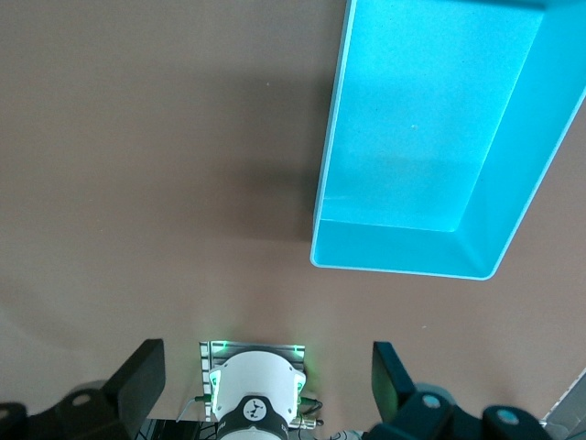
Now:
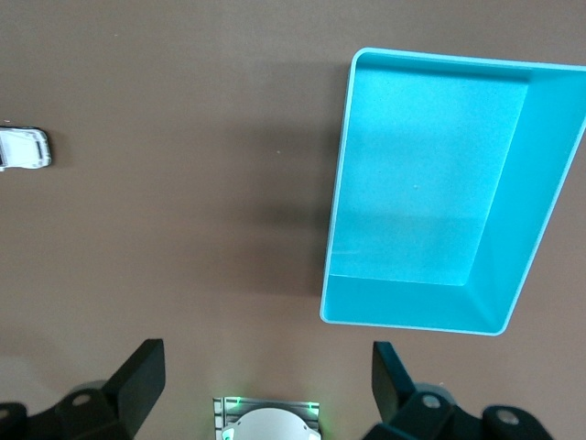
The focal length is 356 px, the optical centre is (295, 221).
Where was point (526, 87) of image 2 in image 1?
[542, 15]
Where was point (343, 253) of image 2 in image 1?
[335, 198]
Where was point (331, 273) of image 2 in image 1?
[323, 218]
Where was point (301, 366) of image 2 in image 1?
[288, 311]
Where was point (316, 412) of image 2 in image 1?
[301, 354]
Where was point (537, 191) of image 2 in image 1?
[541, 132]
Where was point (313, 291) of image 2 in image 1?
[303, 237]
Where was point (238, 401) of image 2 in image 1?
[224, 345]
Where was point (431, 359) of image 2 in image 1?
[416, 304]
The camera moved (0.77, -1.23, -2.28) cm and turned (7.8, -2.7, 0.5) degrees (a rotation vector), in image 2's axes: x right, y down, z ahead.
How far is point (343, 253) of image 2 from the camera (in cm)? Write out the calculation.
Same point in image 1: (335, 198)
Lens distortion: small
Corrected for the turn = (335, 198) rotated by (-7.8, 2.7, -0.5) degrees = (352, 246)
Parallax in x = 352 − 343 = 9 px, too small to triangulate
Estimated depth ≈ 52.7 cm
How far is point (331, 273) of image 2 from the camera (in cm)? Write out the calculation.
Same point in image 1: (323, 218)
Lens distortion: small
Corrected for the turn = (323, 218) rotated by (-7.8, 2.7, -0.5) degrees = (340, 267)
Parallax in x = 340 − 331 = 9 px, too small to triangulate
Estimated depth ≈ 54.1 cm
